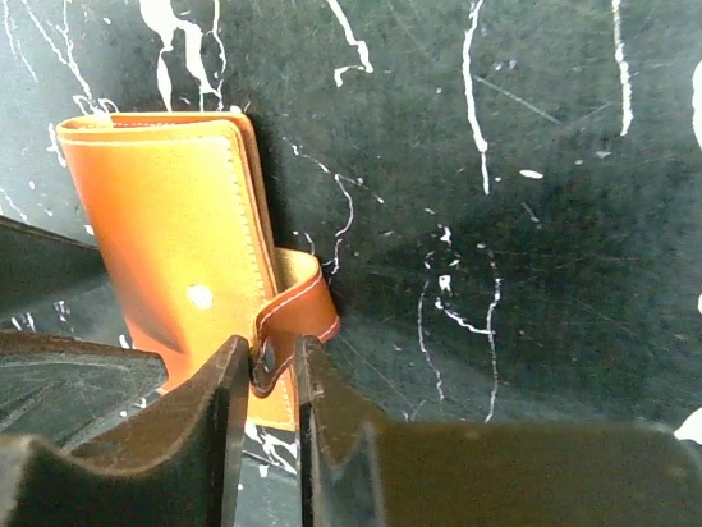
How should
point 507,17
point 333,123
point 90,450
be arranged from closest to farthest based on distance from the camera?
point 90,450 → point 507,17 → point 333,123

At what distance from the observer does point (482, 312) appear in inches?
5.75

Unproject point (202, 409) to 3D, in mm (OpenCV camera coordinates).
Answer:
(-25, 25, 92)

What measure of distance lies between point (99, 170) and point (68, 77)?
41mm

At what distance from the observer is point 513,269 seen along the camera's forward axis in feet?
0.448

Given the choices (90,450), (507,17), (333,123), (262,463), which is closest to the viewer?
(90,450)

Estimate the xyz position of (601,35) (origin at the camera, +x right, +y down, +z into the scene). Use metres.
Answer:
(0.046, -0.042, 0.107)

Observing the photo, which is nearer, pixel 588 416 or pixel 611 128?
pixel 611 128

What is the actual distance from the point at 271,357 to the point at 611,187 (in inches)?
3.74

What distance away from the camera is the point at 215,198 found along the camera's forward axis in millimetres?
151

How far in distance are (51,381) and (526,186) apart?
0.132m

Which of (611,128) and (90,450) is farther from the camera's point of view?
(611,128)

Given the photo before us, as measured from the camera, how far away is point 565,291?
13.3 cm

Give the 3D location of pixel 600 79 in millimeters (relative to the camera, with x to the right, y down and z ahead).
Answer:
(47, -35, 110)

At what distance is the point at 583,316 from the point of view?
13.4 centimetres

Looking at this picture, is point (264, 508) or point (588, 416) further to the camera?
point (264, 508)

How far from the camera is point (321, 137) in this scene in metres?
0.145

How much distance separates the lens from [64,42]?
17.2 centimetres

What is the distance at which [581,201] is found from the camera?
0.122 metres

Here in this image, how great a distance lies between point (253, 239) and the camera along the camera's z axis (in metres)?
0.155

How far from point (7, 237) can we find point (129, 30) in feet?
0.284

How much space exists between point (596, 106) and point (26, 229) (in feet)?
0.598
